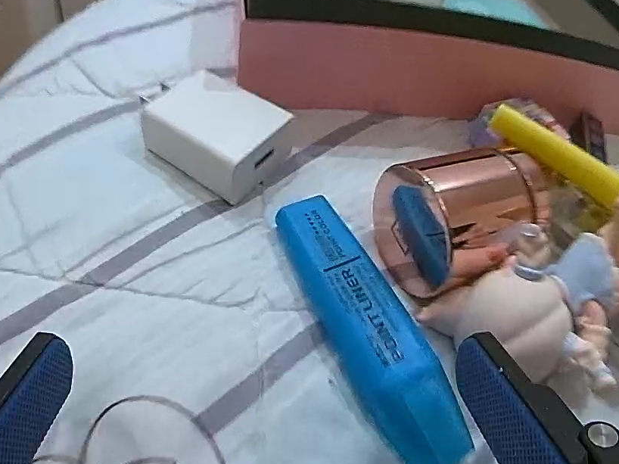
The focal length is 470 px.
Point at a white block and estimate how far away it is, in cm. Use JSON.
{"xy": [218, 132], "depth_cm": 17.2}
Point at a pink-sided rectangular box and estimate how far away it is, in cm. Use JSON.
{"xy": [449, 13], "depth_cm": 18.0}
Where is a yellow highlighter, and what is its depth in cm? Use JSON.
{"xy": [550, 150], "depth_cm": 16.4}
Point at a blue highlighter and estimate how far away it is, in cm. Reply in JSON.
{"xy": [390, 365], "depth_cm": 12.5}
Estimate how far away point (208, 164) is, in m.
0.172
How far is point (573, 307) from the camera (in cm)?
12.4
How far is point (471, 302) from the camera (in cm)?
13.2
